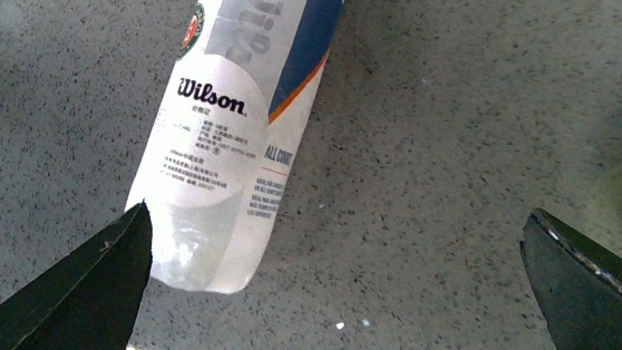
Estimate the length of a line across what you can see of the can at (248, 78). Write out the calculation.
True size ~ 6.9 cm
Edge pixels: (178, 55), (312, 99)
Apparent size = sqrt((312 - 178)**2 + (99 - 55)**2) = 141 px
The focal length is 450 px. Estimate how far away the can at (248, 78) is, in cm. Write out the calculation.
Depth = focal length * true size / apparent size = 450 * 6.9 / 141 = 22.0 cm
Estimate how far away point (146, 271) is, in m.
0.10
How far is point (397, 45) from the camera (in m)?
0.26
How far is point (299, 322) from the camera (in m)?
0.24
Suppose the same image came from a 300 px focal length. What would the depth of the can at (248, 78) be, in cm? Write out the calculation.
Depth = focal length * true size / apparent size = 300 * 6.9 / 141 = 14.7 cm
